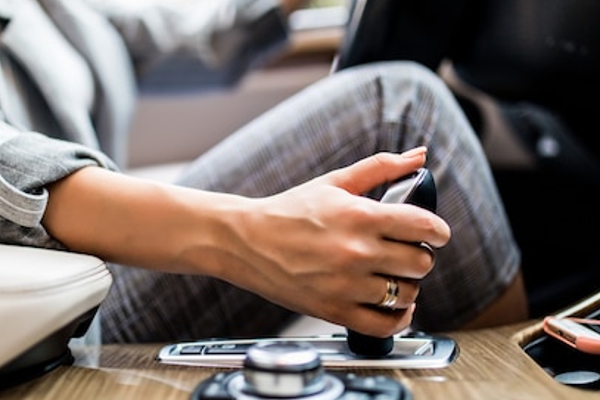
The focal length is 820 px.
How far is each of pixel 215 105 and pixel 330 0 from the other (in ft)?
1.18

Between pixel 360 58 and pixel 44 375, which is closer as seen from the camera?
pixel 44 375

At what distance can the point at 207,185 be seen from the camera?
716 millimetres

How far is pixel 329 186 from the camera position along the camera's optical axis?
52 centimetres

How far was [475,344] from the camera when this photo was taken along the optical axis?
61 centimetres

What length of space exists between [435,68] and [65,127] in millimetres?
389

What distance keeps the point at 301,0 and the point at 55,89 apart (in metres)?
0.48

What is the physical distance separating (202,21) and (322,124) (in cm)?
51

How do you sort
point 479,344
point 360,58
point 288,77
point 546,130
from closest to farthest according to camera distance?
point 479,344
point 360,58
point 546,130
point 288,77

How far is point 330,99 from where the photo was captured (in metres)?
0.69

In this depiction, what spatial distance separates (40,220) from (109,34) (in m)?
0.57

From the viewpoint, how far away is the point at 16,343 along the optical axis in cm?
45

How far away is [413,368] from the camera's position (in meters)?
0.53

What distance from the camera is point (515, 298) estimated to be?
0.71m

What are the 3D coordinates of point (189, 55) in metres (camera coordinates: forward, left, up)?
(1.16, 0.16, 0.20)

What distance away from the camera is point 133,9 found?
1.14 metres

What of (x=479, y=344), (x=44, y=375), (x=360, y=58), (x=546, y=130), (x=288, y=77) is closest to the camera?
(x=44, y=375)

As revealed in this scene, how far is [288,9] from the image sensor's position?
1.13 m

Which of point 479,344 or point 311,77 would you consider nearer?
point 479,344

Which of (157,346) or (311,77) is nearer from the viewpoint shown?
(157,346)

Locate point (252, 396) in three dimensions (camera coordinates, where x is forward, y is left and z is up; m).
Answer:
(0.44, 0.03, -0.11)

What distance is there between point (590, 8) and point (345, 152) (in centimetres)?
27

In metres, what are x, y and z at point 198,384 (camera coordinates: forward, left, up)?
(0.48, 0.06, -0.11)
